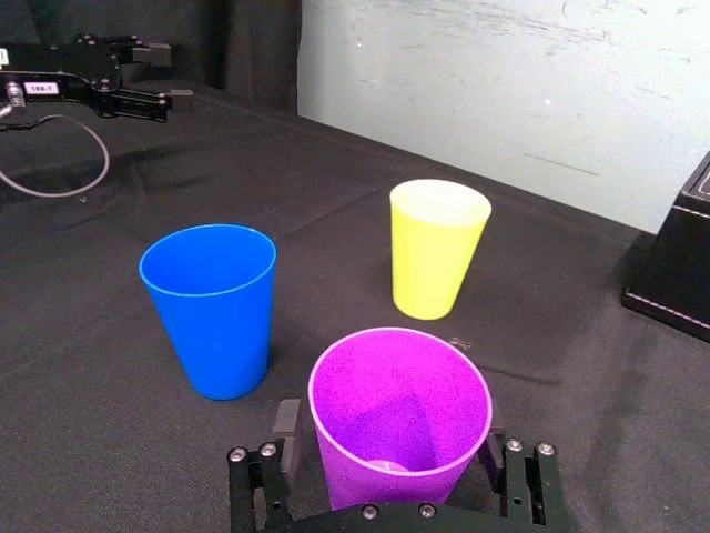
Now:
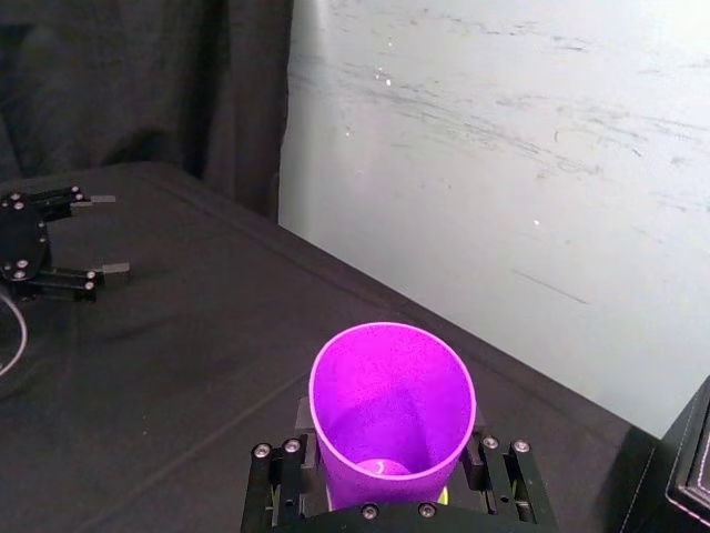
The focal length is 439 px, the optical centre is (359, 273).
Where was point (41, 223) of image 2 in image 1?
[113, 56]
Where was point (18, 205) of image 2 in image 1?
[90, 42]
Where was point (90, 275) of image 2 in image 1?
[161, 95]
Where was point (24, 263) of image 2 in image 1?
[106, 81]
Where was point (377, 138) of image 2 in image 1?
[389, 43]
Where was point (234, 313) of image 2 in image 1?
[277, 170]
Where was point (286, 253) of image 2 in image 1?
[315, 134]
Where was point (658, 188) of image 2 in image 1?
[663, 43]
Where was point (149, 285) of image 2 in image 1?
[196, 154]
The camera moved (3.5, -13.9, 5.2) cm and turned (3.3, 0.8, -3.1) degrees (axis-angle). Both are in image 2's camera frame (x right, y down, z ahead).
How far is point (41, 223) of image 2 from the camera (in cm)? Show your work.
In image 1: (113, 56)
Lens distortion: small
With the camera's turn undone = (113, 56) rotated by (-3.3, -0.8, 3.1) degrees = (123, 72)
Shift in y = 72 − 223 = -151 px
Pixels from centre = 72 − 273 = -201 px
Depth = (focal length × move down − pixels from centre × move ahead) ÷ shift = (439 × (-13.9) − (-201) × 5.2) ÷ (-151) = (-6102.1 − (-1045.2)) ÷ (-151) = -5056.9 ÷ (-151) = 33.5 cm
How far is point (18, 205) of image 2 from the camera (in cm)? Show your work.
In image 1: (90, 42)
Lens distortion: small
With the camera's turn undone = (90, 42) rotated by (-3.3, -0.8, 3.1) degrees = (101, 58)
Shift in y = 58 − 205 = -147 px
Pixels from centre = 58 − 273 = -215 px
Depth = (focal length × move down − pixels from centre × move ahead) ÷ shift = (439 × (-13.9) − (-215) × 5.2) ÷ (-147) = (-6102.1 − (-1118)) ÷ (-147) = -4984.1 ÷ (-147) = 33.9 cm
